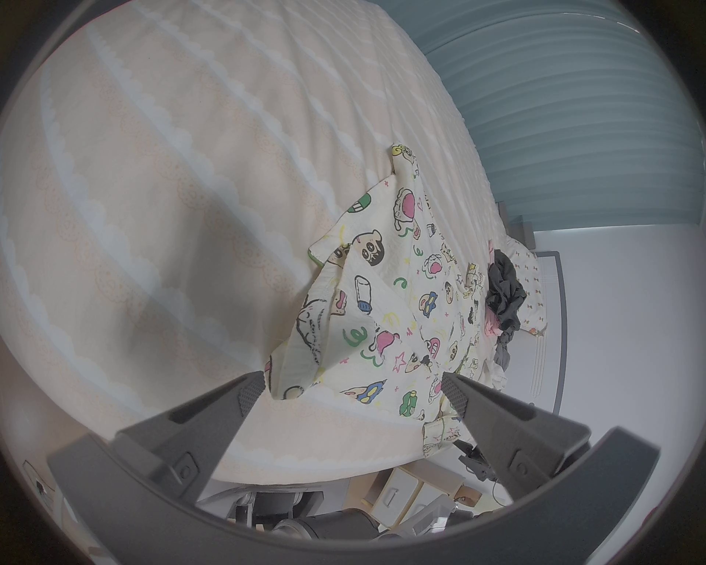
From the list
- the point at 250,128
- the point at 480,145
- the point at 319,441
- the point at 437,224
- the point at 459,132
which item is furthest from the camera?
the point at 480,145

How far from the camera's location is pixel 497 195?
134.9cm

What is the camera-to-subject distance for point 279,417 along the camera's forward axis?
0.137 meters

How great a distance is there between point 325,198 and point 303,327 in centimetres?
12.5

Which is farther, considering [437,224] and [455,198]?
[455,198]

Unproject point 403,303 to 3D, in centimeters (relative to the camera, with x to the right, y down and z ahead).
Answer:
(5.7, 2.3, 20.7)

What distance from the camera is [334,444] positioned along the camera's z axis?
174mm

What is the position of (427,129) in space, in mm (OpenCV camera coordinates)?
(176, -362, 357)

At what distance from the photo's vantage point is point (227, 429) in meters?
0.055

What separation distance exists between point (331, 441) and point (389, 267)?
208mm

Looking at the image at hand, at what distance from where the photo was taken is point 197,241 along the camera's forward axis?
0.105 meters

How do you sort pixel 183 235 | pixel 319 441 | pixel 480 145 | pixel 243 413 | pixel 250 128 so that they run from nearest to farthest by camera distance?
pixel 243 413
pixel 183 235
pixel 250 128
pixel 319 441
pixel 480 145

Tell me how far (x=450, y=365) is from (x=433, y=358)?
14.3cm

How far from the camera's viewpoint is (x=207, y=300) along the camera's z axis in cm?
10.9

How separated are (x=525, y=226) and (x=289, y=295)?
2.130m

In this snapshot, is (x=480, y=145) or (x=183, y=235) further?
(x=480, y=145)

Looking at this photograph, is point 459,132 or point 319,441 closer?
point 319,441

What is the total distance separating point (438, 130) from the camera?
0.417 m

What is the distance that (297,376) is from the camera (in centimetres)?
9.9

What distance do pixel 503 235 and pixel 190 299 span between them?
1552 millimetres

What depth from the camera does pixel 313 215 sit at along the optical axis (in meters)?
0.167

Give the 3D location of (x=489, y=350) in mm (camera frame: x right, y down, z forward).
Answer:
(630, 313, 730)

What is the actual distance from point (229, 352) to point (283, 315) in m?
0.049
